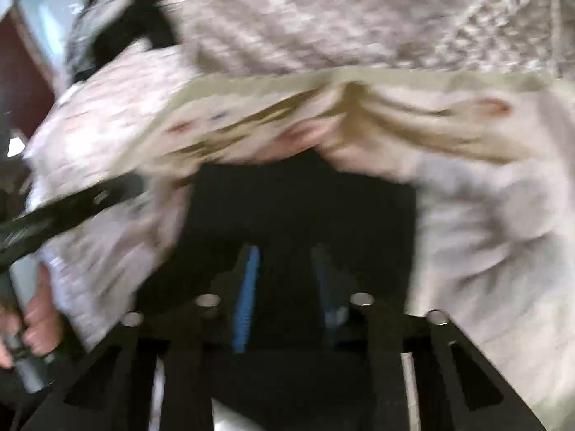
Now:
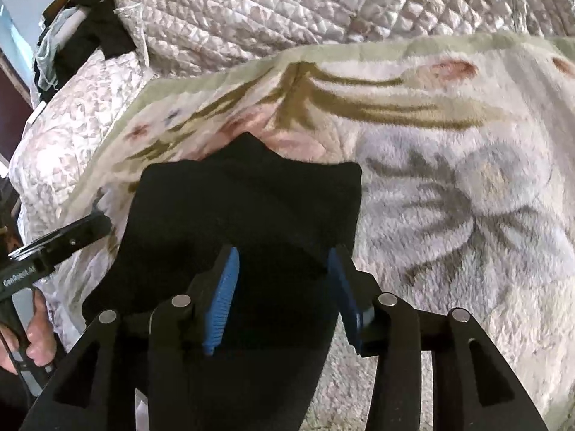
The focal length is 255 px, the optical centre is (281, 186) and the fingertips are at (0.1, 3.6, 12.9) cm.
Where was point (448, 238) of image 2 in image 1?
[488, 256]
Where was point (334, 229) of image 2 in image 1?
[393, 243]
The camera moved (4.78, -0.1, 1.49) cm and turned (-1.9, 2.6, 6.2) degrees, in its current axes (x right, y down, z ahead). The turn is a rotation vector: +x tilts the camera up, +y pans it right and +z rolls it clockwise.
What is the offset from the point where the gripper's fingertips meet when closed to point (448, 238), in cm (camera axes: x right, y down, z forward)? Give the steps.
Same point in image 1: (488, 256)
Lens distortion: too large to triangulate
Estimated depth: about 13.0 cm
Right of the camera: about 10.3 cm
Down from the camera: about 3.2 cm
Offset = (right, down, depth) - fingertips = (10.3, 3.2, 13.0) - (0.1, 3.6, 12.9) = (10.2, -0.4, 0.1) cm
Between the fingers? no
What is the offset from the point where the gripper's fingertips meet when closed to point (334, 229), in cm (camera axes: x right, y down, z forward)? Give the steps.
Same point in image 1: (393, 243)
Lens distortion: too large to triangulate
Estimated depth: about 15.2 cm
Right of the camera = (x - centre x) * depth / focal length = (334 - 281) * 15.2 / 255 = 3.2 cm
Down from the camera = (y - centre y) * depth / focal length = (229 - 186) * 15.2 / 255 = 2.6 cm
Offset = (right, down, depth) - fingertips = (3.2, 2.6, 15.2) - (0.1, 3.6, 12.9) = (3.1, -1.0, 2.3) cm
Between the fingers? no
